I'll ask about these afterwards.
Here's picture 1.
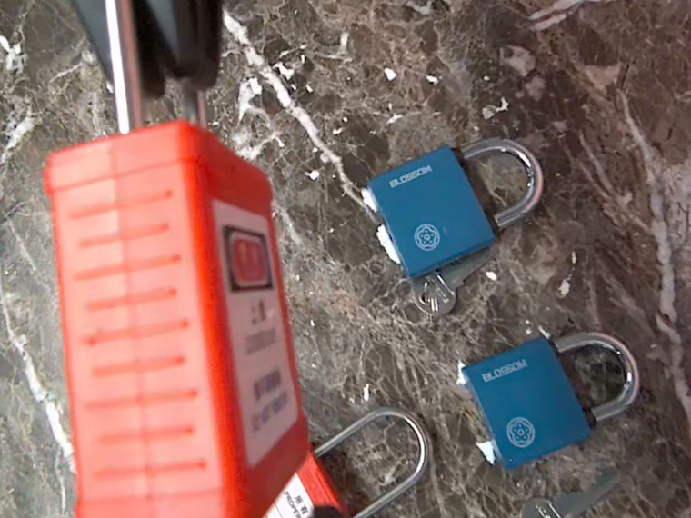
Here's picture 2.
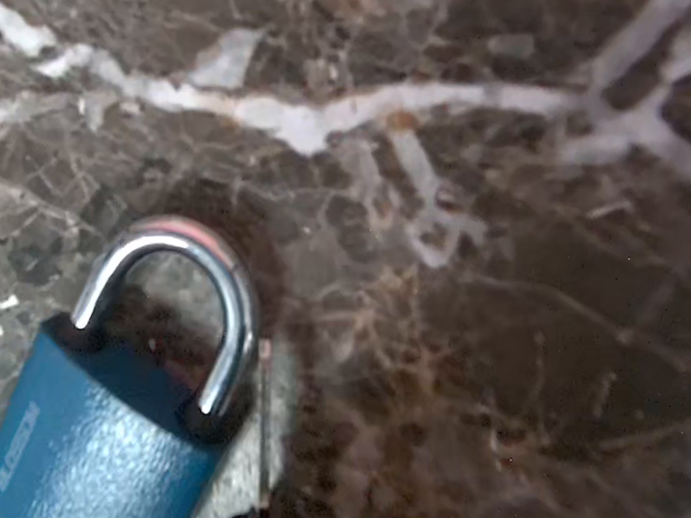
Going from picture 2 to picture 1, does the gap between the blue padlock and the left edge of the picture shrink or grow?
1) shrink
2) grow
2
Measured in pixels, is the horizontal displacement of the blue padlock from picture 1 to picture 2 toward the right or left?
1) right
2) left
2
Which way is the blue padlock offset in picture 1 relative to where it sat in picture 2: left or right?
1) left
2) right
2
